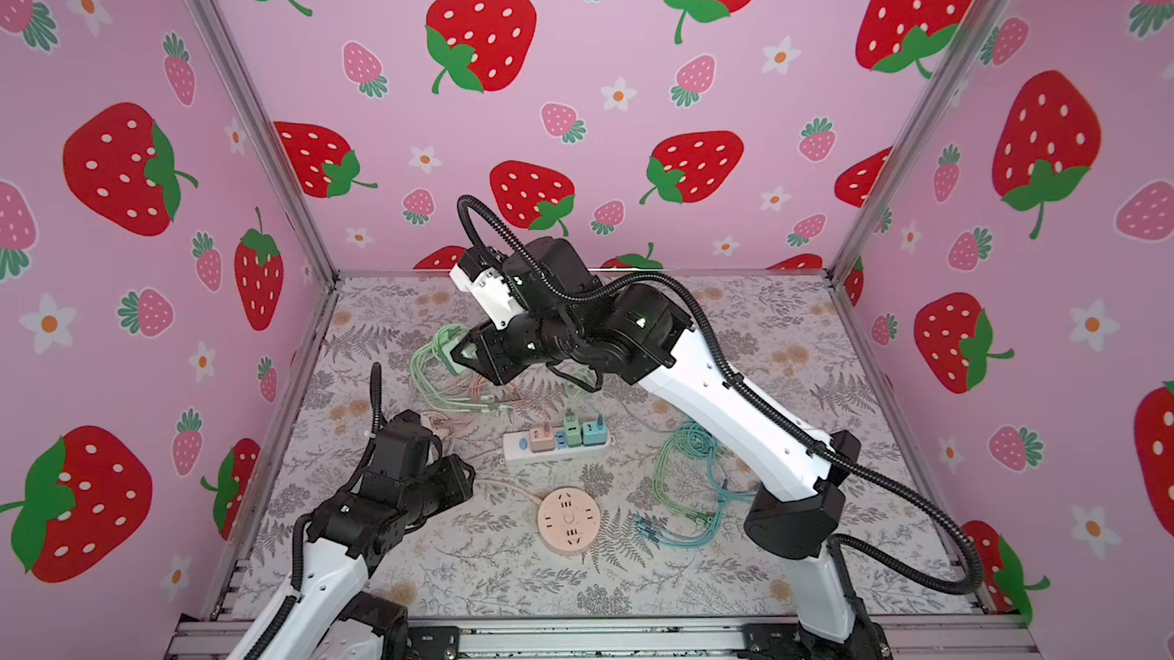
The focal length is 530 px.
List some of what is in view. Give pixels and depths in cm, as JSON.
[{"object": "round pink power socket", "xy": [568, 519], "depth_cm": 85.6}]
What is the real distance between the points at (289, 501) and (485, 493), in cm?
32.9
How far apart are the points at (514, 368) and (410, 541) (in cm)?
44.4
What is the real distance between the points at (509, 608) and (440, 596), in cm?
10.8
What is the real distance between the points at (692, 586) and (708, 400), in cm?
48.6
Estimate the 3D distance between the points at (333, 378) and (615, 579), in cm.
65.2
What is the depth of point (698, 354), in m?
0.482
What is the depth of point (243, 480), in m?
0.944
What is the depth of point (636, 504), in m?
0.900
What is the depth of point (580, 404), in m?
1.032
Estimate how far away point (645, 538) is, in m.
0.860
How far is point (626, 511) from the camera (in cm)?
89.4
